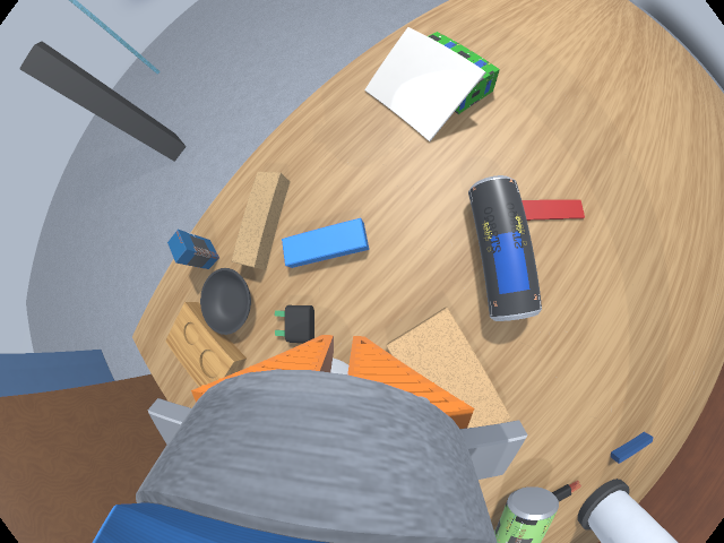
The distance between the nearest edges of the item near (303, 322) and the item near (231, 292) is 2.9 centimetres.
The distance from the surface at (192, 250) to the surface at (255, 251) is 8.1 centimetres.
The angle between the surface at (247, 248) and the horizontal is 0°.
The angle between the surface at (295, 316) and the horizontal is 2°.
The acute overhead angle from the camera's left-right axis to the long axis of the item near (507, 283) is 84°.
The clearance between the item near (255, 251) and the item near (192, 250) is 4.4 centimetres.
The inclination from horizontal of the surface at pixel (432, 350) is 0°.
